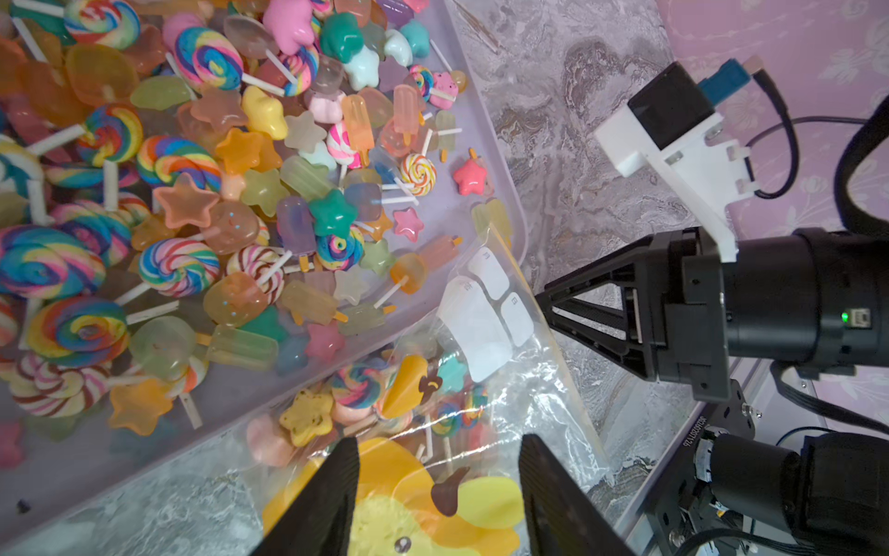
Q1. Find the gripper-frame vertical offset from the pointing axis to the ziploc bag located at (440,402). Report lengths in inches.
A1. 1.4 down

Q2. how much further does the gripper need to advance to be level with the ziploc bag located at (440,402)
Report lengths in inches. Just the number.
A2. 1.9

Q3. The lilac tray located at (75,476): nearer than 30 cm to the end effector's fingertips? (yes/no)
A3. yes

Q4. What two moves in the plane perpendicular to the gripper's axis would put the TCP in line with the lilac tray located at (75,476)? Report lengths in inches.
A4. 5.6 left / 1.3 down

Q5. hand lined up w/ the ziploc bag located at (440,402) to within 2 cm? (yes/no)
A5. no

